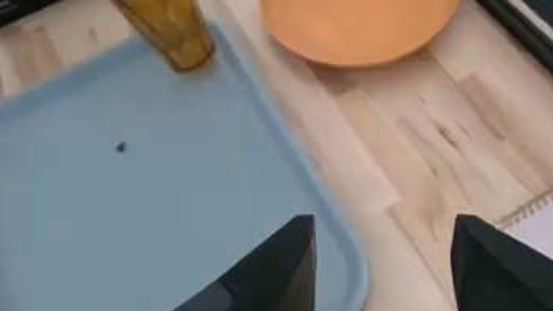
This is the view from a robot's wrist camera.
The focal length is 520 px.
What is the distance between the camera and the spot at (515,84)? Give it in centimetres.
56.4 centimetres
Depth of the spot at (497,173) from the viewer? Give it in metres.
0.515 metres
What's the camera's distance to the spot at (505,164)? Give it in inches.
20.4 inches
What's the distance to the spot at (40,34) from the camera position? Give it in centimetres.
76.3 centimetres
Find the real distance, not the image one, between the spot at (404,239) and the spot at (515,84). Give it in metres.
0.227 metres
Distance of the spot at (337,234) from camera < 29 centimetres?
no
